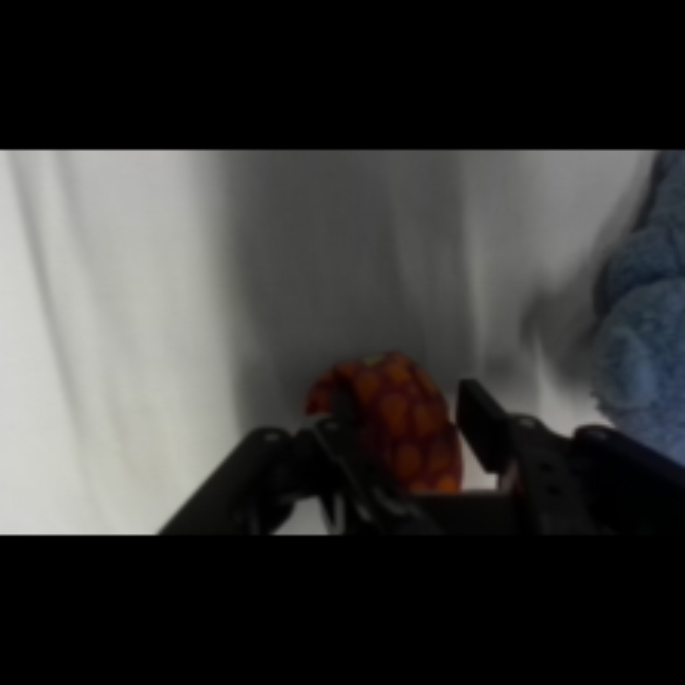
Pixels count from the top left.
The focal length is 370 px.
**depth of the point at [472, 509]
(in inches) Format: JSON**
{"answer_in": 3.3}

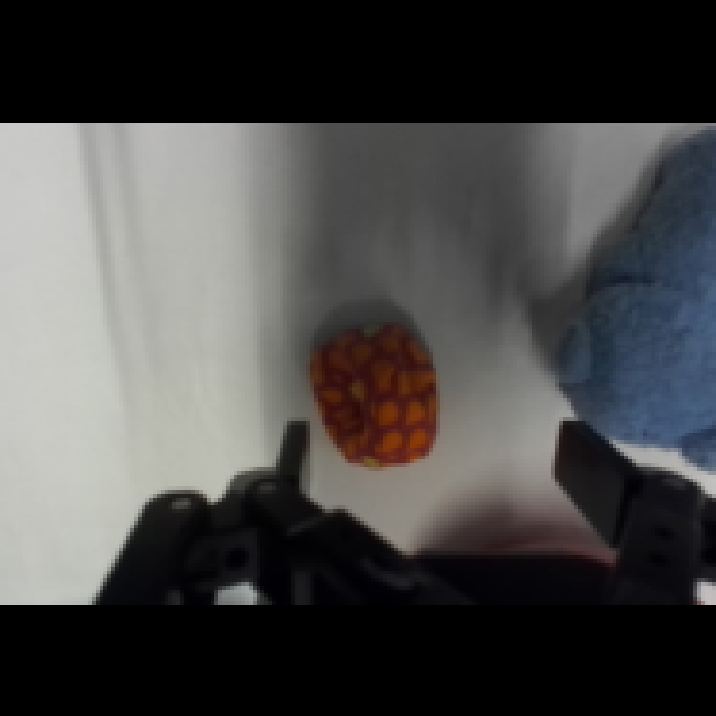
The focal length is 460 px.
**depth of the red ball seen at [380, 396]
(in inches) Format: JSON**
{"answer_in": 8.1}

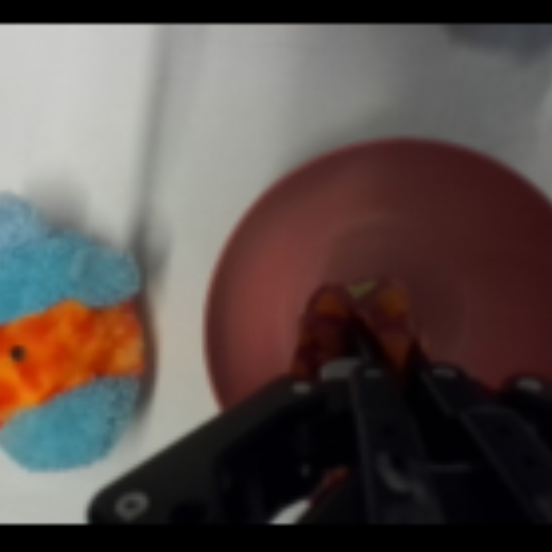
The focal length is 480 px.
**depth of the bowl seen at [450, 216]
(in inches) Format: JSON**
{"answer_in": 9.7}

